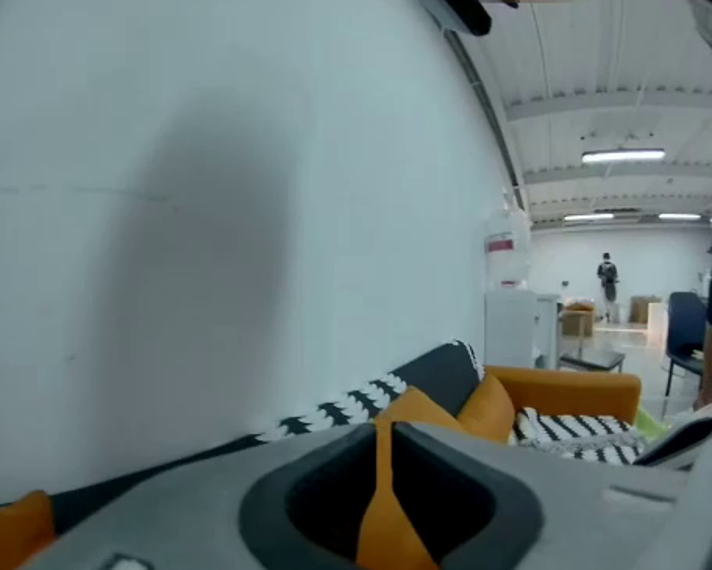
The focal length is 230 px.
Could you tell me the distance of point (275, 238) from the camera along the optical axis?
344 millimetres

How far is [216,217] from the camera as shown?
0.283 meters

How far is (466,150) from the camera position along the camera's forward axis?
1221 millimetres

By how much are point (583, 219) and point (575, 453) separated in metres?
7.609

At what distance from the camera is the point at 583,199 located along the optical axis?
4.101 meters

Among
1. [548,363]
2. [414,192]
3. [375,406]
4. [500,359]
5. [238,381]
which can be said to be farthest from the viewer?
[548,363]

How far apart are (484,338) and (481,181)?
42.69 inches

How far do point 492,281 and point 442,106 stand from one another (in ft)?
3.299

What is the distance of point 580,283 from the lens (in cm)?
477.3

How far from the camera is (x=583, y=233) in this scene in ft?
16.043

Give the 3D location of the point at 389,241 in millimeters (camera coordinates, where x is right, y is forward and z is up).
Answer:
(79, 559, 106)

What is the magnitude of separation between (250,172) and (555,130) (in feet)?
13.338

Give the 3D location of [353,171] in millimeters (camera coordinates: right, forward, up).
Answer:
(-9, 484, 243)

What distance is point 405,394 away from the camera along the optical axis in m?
0.388

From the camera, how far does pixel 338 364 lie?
0.403 meters

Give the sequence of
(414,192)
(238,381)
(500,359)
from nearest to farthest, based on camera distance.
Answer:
(238,381) → (414,192) → (500,359)

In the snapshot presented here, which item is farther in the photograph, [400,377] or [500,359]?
[500,359]

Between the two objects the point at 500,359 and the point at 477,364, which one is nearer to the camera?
the point at 477,364

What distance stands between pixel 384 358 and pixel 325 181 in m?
0.383

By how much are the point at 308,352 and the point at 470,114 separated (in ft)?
6.835

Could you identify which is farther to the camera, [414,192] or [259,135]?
[414,192]

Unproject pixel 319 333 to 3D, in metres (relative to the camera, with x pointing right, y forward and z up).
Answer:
(-0.061, 0.382, -0.079)

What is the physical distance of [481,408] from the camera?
0.512 meters
